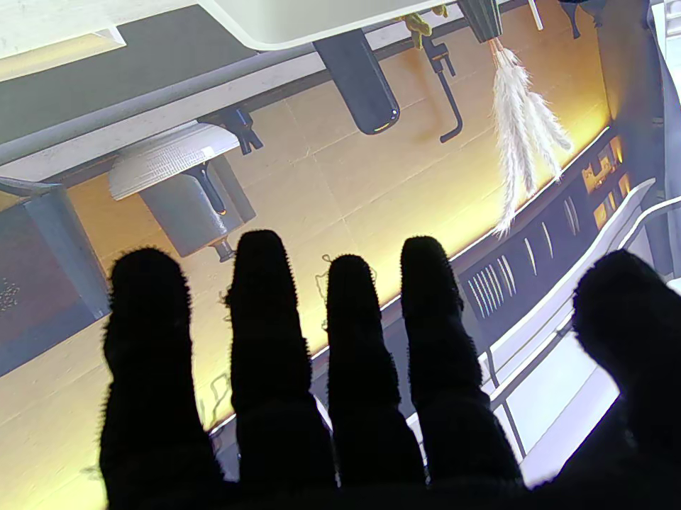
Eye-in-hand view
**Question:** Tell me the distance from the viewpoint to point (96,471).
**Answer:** about 46.4 cm

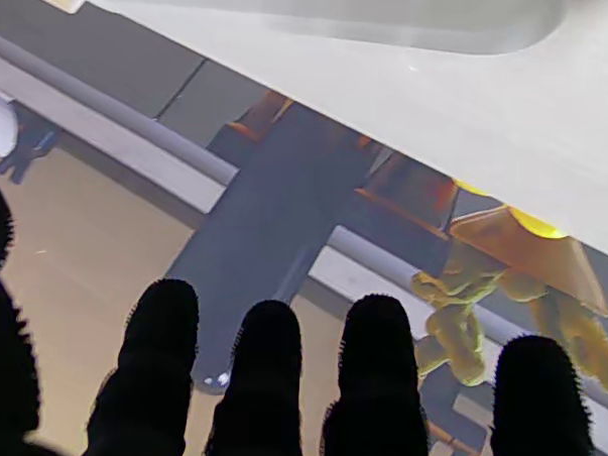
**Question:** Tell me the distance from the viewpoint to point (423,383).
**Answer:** about 38.2 cm

